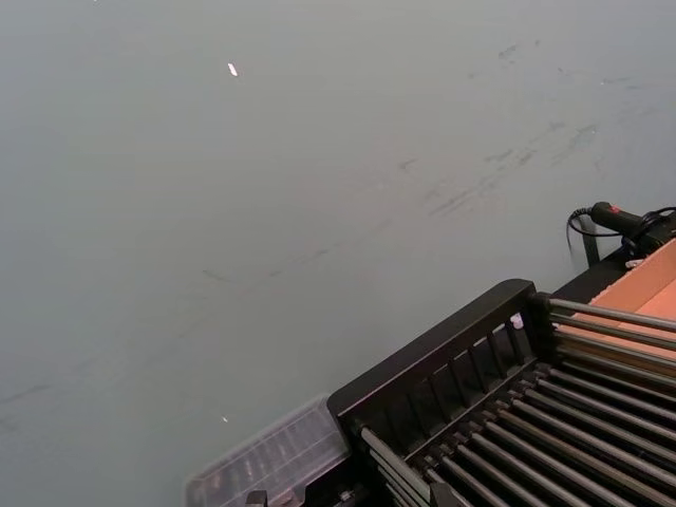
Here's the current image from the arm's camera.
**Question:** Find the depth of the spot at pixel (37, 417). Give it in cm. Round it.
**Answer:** The camera is 41 centimeters from the spot at pixel (37, 417).

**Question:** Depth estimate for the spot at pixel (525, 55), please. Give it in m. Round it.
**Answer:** Looks like 0.48 meters.

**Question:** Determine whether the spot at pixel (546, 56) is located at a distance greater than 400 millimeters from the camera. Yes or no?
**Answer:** yes

